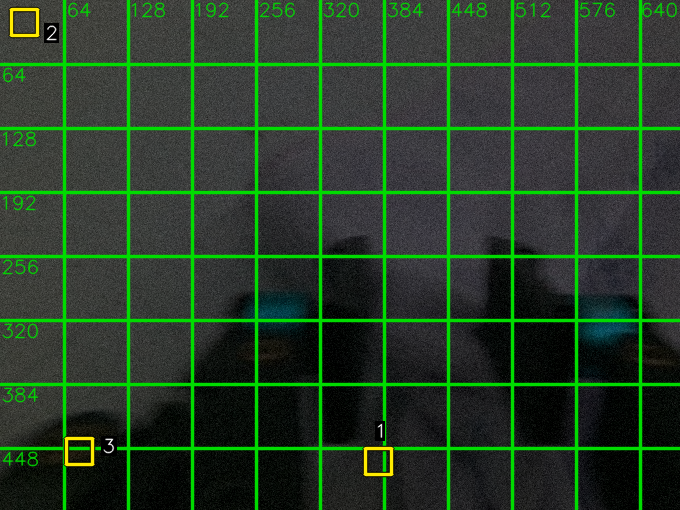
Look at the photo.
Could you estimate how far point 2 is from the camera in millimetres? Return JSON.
{"estimate_mm": 159}

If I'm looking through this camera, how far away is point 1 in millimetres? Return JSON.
{"estimate_mm": 90}

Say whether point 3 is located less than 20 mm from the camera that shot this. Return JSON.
{"estimate": false}

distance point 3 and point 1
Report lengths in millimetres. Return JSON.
{"estimate_mm": 53}

